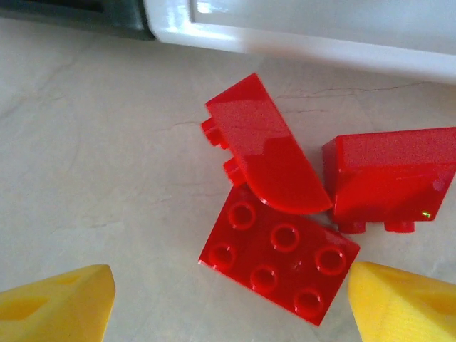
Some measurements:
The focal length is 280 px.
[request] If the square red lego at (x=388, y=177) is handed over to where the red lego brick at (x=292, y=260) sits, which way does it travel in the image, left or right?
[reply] left
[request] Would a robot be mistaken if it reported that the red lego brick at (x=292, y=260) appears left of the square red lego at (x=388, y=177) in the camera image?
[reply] no
